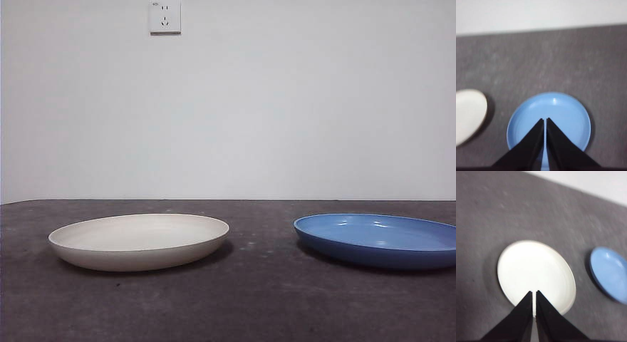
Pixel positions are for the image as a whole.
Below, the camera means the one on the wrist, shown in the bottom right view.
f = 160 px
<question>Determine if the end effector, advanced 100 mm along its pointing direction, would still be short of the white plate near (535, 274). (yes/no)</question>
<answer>yes</answer>
